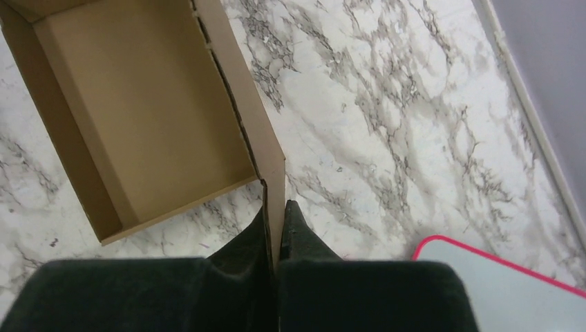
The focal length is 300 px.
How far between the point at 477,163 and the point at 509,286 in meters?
0.172

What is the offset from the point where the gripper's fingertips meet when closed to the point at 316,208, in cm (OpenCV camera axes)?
(3.1, 3.1, 22.0)

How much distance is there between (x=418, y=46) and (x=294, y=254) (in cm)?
41.4

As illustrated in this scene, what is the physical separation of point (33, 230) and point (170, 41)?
0.253 meters

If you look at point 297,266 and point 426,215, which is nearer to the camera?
point 297,266

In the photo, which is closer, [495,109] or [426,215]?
[426,215]

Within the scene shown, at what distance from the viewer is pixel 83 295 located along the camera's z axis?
0.101 ft

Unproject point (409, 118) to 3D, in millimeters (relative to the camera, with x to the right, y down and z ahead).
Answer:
(153, -66, 399)

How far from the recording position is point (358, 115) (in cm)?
38.6

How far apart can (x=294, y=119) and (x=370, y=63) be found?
0.128m

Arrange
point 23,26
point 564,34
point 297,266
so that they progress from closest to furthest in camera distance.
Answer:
point 297,266
point 23,26
point 564,34

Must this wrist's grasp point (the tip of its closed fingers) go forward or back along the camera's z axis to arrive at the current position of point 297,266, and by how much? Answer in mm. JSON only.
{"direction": "back", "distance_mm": 116}

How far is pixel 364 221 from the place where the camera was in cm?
38.0

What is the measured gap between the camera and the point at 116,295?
31 millimetres

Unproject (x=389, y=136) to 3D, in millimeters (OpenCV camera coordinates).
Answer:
(124, -41, 392)

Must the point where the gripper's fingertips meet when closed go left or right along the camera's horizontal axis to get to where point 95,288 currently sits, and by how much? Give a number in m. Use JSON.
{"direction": "left", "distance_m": 0.016}

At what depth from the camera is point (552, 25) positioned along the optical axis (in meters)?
0.390

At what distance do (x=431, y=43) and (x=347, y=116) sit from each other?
0.164 metres

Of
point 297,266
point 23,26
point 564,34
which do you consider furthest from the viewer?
point 564,34

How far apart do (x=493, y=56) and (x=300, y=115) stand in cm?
30.2

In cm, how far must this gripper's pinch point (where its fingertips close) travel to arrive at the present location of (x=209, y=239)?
22.6

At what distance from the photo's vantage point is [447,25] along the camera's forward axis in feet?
1.370

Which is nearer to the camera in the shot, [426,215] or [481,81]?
[426,215]

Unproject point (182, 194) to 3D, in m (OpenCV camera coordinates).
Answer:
(-0.128, 0.030, 0.342)

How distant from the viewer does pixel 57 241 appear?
0.317 m

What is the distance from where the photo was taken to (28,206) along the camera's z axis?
1.029ft

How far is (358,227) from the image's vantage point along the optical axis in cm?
37.9
